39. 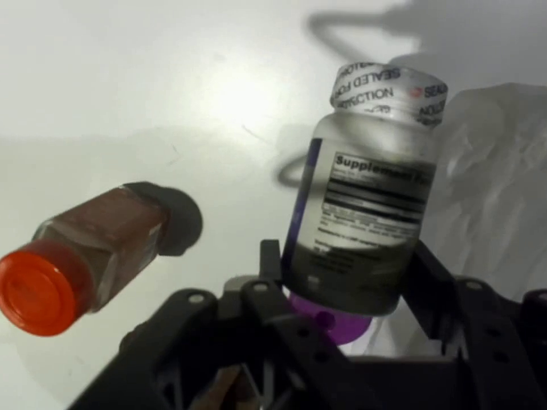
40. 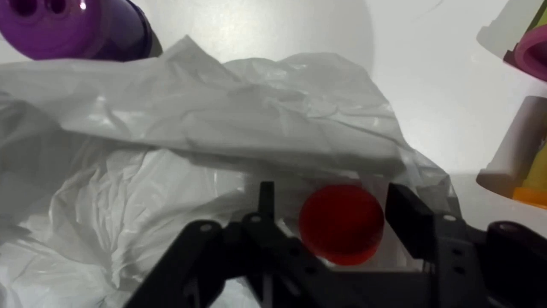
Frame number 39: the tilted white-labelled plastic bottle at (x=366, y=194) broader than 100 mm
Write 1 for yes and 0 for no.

0

